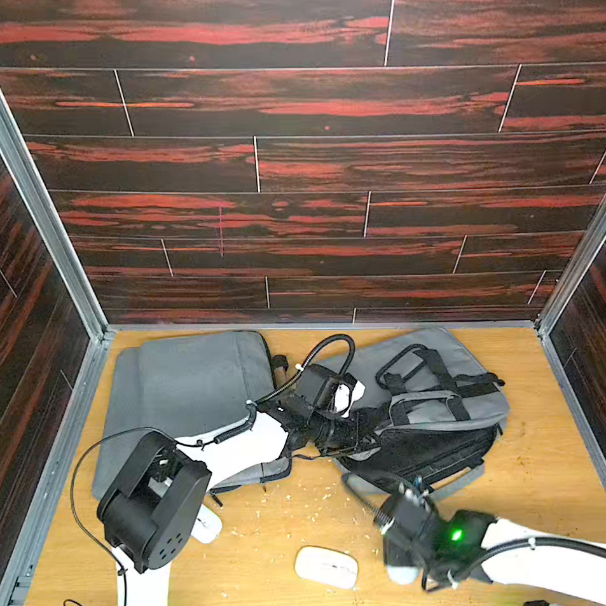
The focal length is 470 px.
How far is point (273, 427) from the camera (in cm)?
65.5
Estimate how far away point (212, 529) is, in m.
0.876
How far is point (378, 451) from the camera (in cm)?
86.5
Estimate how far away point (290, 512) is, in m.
0.907
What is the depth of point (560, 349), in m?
1.238
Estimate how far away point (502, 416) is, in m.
0.949
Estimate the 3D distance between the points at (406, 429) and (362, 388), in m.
0.115
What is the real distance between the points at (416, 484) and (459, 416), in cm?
22.7
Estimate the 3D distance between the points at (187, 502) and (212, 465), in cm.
5.5
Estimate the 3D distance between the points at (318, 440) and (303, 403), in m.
0.086
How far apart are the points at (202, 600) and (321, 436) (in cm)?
35.9
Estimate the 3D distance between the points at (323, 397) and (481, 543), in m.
0.303
